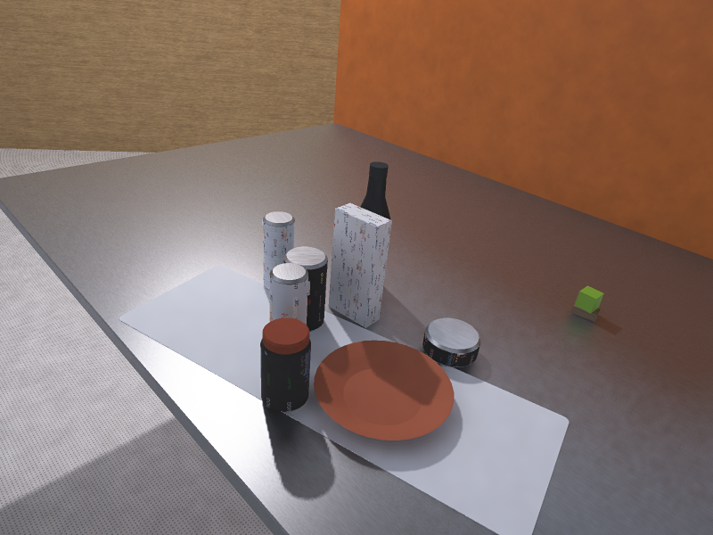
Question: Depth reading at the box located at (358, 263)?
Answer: 783 millimeters

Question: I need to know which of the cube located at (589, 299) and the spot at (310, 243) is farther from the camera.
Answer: The spot at (310, 243)

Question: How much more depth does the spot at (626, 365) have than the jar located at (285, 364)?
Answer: 191 millimeters

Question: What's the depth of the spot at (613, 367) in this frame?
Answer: 790 millimeters

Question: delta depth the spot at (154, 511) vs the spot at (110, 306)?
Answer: 556 millimeters

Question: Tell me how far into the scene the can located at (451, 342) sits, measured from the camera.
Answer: 752 millimeters

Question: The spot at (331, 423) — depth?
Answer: 644 millimeters

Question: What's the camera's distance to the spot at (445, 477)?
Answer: 589 millimeters

